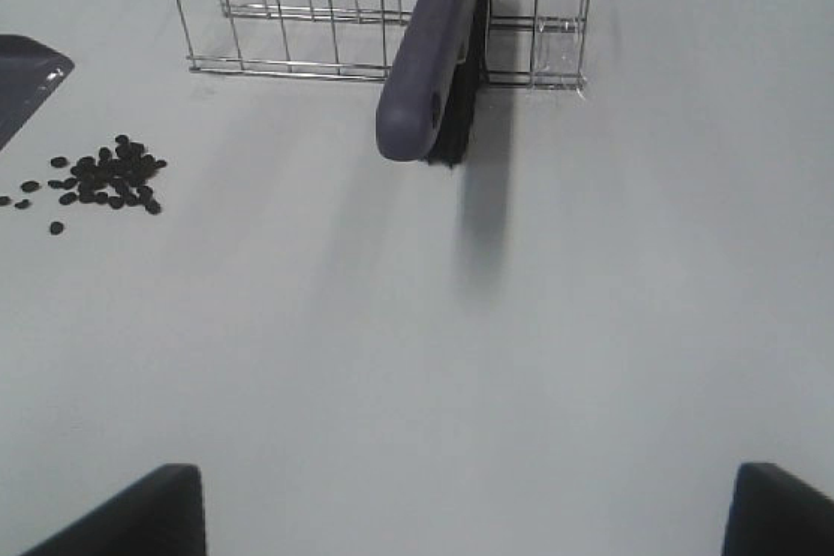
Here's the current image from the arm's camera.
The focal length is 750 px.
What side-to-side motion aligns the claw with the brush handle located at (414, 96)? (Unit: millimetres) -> Left by 19 millimetres.
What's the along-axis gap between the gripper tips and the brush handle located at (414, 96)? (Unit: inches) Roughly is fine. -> Around 10 inches.
